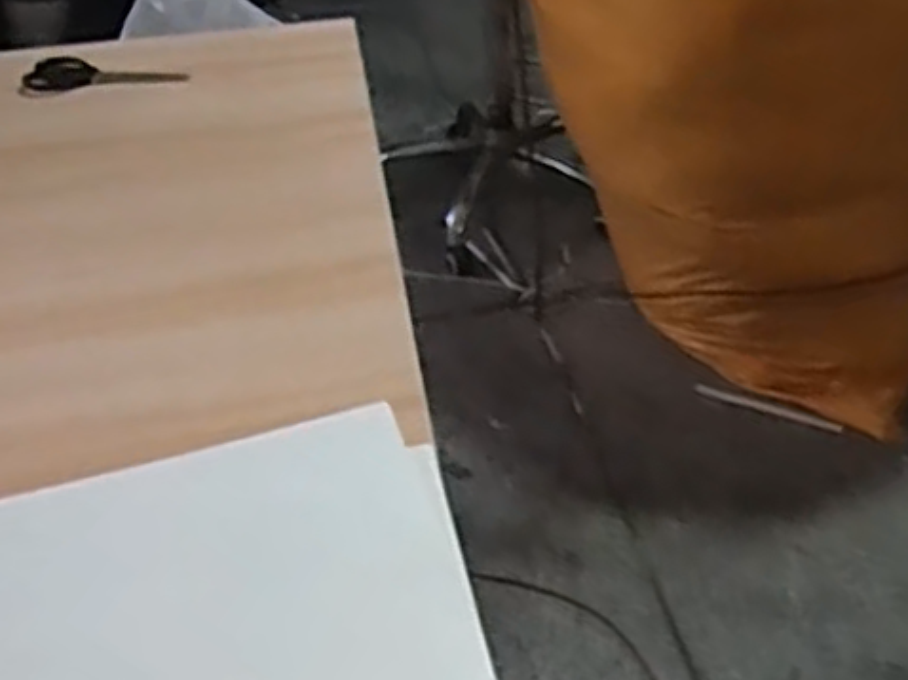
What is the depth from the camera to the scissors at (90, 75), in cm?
117.2
